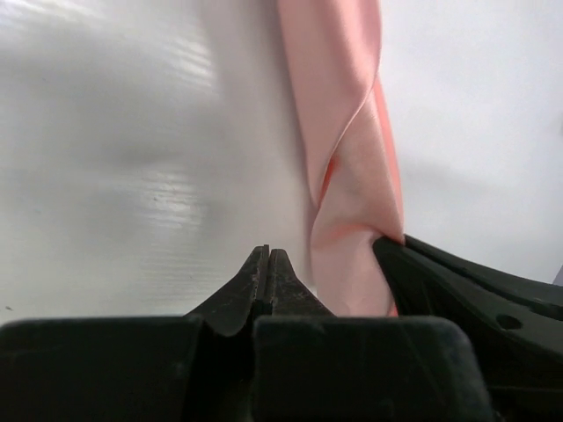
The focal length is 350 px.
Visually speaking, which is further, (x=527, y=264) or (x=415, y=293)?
(x=527, y=264)

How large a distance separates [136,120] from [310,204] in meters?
0.131

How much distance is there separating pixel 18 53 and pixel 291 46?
0.408 feet

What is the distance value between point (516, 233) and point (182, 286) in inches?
18.47

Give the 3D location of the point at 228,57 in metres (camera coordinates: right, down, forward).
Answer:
(-0.030, -0.084, 0.182)

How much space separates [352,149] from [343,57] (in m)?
0.047

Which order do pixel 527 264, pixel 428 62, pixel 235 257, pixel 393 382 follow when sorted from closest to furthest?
pixel 393 382, pixel 235 257, pixel 428 62, pixel 527 264

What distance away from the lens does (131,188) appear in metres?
0.181

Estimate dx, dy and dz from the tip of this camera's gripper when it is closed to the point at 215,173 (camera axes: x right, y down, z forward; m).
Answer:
(-0.034, -0.041, 0.054)

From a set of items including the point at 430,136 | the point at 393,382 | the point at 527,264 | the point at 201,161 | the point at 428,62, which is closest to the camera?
the point at 393,382

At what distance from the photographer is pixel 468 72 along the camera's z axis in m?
0.290

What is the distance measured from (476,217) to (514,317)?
29.6cm

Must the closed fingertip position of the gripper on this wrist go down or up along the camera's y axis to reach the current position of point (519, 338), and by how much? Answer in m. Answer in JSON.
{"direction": "down", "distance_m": 0.029}

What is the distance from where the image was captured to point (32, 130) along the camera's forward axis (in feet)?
0.492

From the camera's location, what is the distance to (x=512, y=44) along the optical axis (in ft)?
1.010

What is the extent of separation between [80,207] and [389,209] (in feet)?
0.525

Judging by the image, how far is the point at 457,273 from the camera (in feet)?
0.533

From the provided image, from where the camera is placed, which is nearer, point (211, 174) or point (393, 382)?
point (393, 382)

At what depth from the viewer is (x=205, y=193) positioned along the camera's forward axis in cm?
20.5

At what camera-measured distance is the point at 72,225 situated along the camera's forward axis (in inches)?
6.81

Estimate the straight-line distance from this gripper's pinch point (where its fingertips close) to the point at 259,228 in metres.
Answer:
0.088

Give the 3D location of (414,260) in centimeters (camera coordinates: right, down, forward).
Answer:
(6.6, 2.2, 17.2)

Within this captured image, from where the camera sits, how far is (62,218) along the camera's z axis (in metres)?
0.169

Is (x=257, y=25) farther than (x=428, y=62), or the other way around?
(x=428, y=62)

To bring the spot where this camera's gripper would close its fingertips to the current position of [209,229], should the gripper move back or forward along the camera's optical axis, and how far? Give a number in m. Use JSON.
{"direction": "forward", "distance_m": 0.066}

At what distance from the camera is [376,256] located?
19.5 centimetres

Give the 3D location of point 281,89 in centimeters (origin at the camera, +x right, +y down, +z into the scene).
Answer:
(-0.2, -7.6, 20.6)
